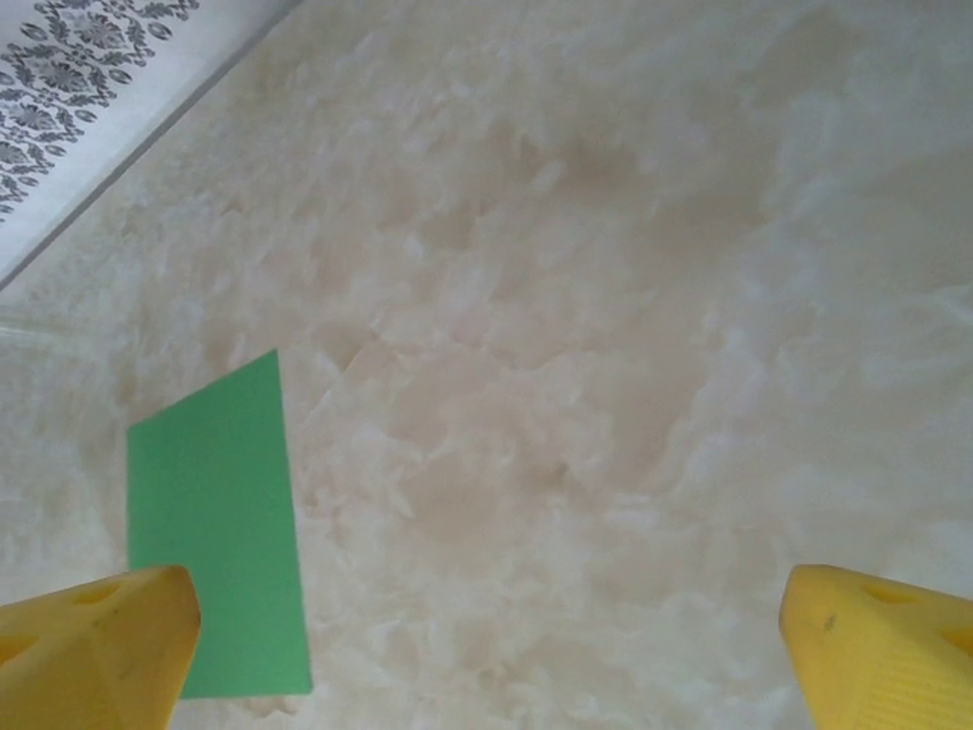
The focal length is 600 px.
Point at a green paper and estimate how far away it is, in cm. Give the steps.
Pixel: (210, 510)
Edge pixels: (196, 393), (228, 696)
Size in the image = √((228 − 196)² + (696 − 393)²) = 305 px
Real size ≈ 19.3 cm
Distance from the camera = focal length × real size / size in the image = 600 × 19.3 / 305 = 38.0 cm
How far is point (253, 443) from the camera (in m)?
0.368
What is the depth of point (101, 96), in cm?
46.8
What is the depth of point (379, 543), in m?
0.297
